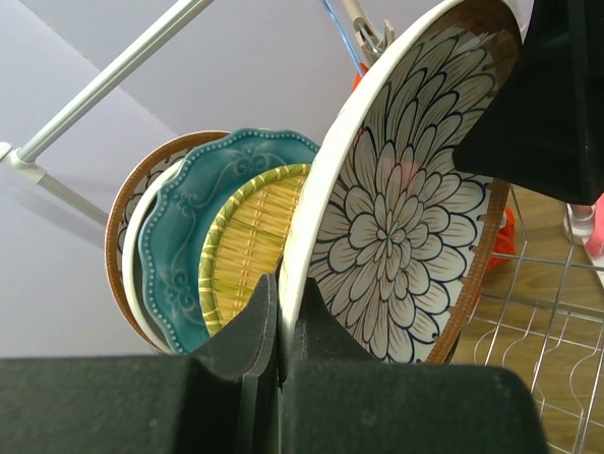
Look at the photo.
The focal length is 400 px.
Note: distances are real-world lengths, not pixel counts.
Operator: What's the spatial distance between the point at (24,35) and the point at (56,26)?
Robot: ~57 mm
Operator: depth from camera for the point at (396,402)
Robot: ~31 mm
Operator: 300 mm — is the point at (563,172) closer than that to the camera?
Robot: Yes
Operator: i need the depth for the point at (347,20)
Robot: ~400 mm
